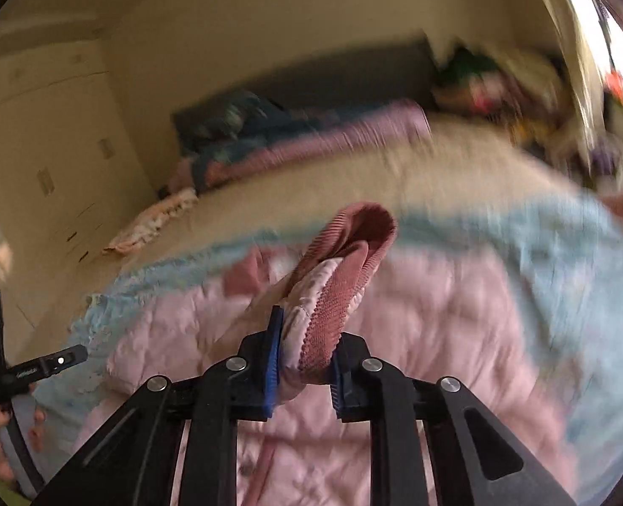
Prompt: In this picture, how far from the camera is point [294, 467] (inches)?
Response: 6.3 inches

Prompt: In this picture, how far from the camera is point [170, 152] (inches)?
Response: 85.2 inches

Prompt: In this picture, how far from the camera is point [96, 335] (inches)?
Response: 17.4 inches

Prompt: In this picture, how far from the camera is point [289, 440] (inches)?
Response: 7.2 inches

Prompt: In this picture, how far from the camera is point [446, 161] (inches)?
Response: 26.8 inches

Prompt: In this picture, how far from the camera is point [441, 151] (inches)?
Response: 30.1 inches

